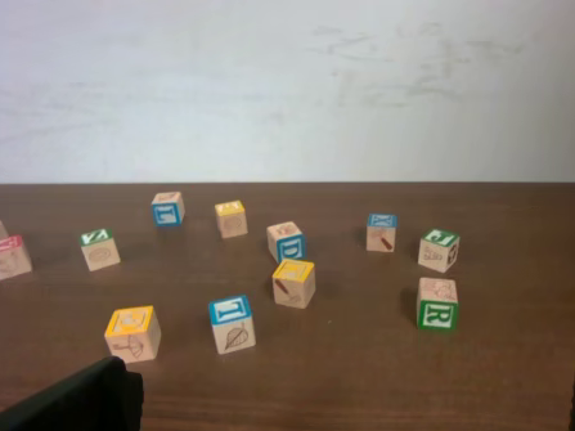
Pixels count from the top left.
Q: Could you estimate how far the W-sided cube at <230, 315> is from the fingertips of the gripper? I need it in centimeters. A rough figure will do.
A: approx. 24 cm
